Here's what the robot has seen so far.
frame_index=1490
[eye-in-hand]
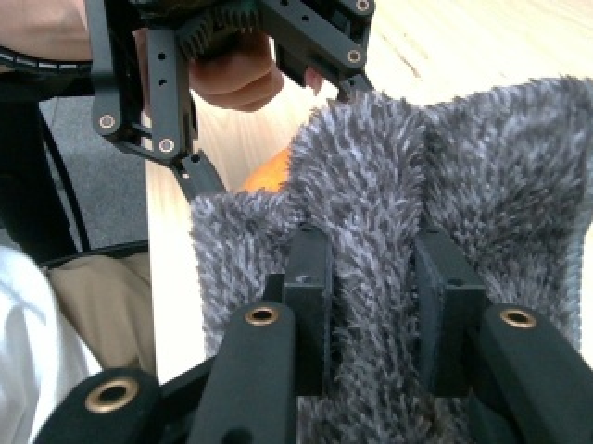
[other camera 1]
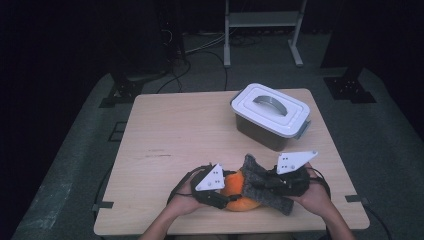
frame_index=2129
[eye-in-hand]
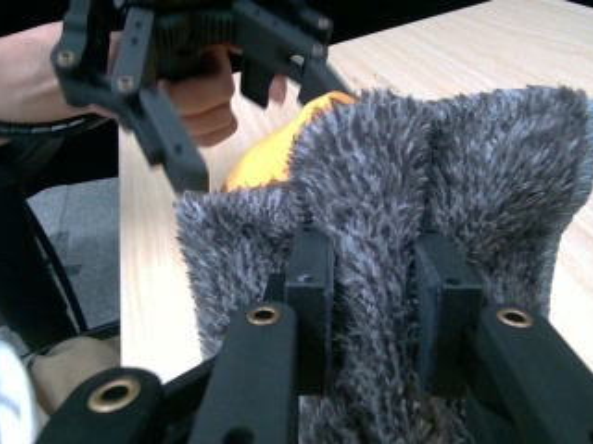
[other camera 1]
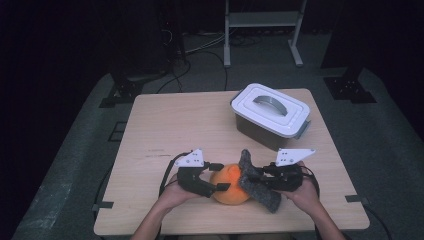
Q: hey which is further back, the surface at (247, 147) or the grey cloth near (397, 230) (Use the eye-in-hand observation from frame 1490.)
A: The surface at (247, 147).
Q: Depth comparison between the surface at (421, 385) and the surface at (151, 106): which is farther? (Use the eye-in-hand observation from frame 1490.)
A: The surface at (151, 106).
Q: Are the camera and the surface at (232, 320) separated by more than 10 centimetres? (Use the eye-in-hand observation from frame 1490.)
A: Nope.
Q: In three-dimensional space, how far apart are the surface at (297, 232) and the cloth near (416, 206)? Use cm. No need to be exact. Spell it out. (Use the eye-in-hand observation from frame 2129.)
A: Three centimetres.
